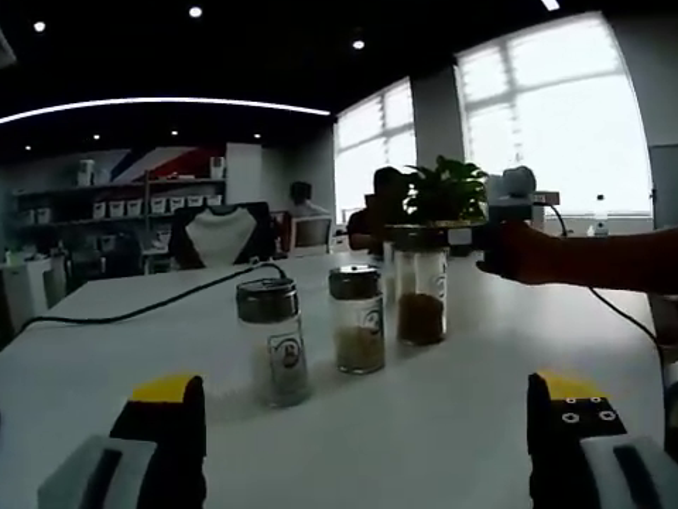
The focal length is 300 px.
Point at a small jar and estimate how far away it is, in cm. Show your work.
Location: (356, 300)
Opposite edges: (333, 322), (381, 317)
Apparent size = sqrt((381 - 333)^2 + (322 - 317)^2) = 48 px
Real size: about 3.9 cm
Distance = focal length * real size / apparent size = 300 * 3.9 / 48 = 24.4 cm
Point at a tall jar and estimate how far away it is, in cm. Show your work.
Location: (420, 246)
Opposite edges: (396, 285), (445, 285)
Apparent size = 445 - 396 = 49 px
Real size: about 5.0 cm
Distance = focal length * real size / apparent size = 300 * 5.0 / 49 = 30.6 cm
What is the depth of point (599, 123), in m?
1.64
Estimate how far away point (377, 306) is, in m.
0.24
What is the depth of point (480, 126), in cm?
252.4
